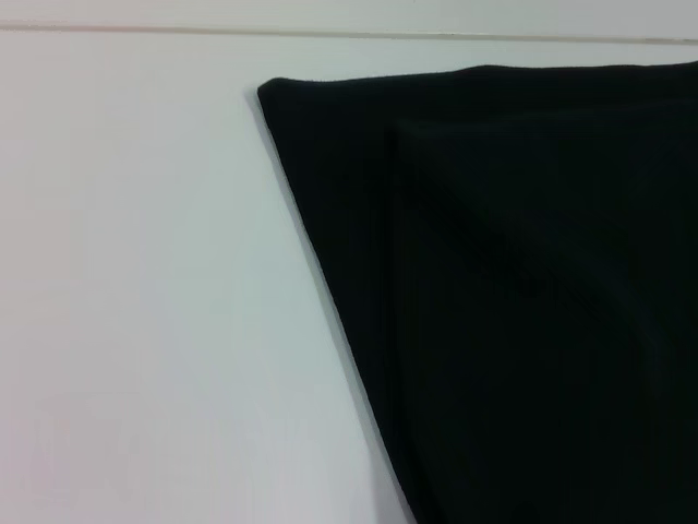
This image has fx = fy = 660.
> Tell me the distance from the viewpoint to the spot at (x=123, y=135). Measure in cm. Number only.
24.3
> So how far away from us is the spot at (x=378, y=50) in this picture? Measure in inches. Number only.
12.0
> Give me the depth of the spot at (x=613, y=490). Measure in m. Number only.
0.201
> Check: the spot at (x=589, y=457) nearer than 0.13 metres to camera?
no
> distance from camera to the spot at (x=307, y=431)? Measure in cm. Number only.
20.1
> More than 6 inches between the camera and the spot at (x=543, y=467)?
yes
